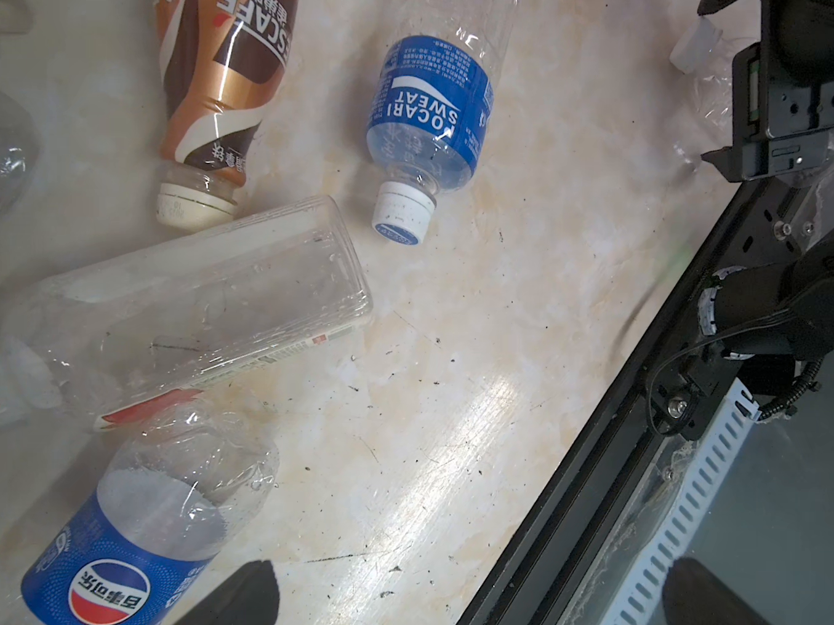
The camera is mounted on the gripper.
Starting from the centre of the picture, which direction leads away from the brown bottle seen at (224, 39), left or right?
right

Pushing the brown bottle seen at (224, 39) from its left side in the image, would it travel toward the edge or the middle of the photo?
the middle

